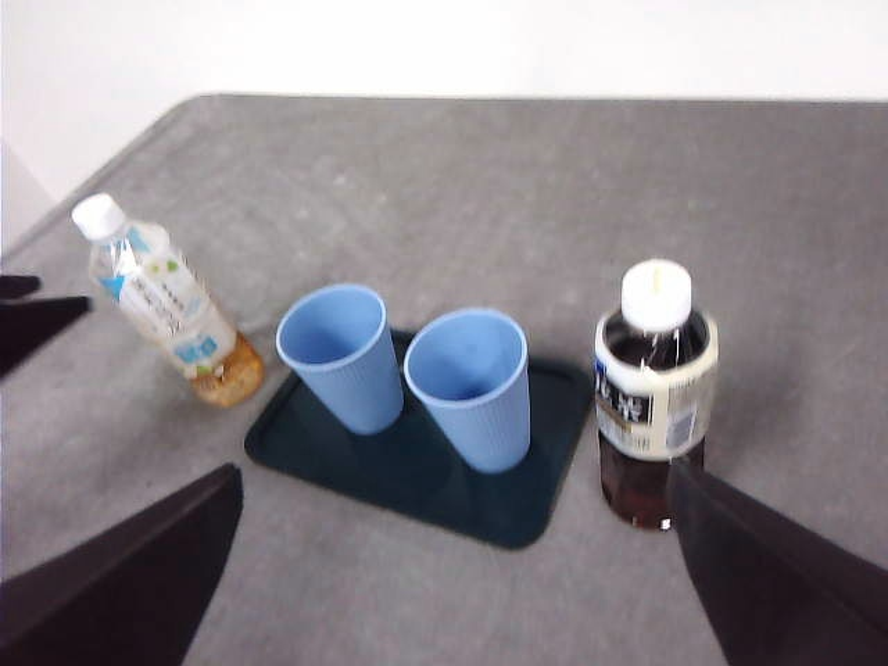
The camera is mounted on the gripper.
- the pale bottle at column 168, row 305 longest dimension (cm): 20.6
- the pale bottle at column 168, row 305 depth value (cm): 47.4
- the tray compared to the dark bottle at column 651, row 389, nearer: dark bottle
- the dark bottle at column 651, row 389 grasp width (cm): 5.9
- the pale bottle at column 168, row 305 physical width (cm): 5.8
